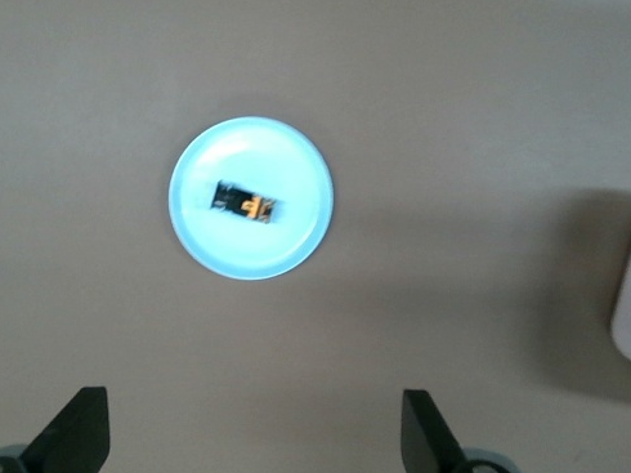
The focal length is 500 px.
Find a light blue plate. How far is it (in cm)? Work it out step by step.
Pixel: (258, 155)
Edges: (169, 198), (332, 198)
Apparent size = 332 - 169 = 163 px
Physical size ≈ 18.8 cm
Depth = focal length × physical size / apparent size = 500 × 18.8 / 163 = 57.7 cm
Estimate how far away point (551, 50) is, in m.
0.57
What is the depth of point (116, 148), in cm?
58.1
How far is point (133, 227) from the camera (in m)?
0.59
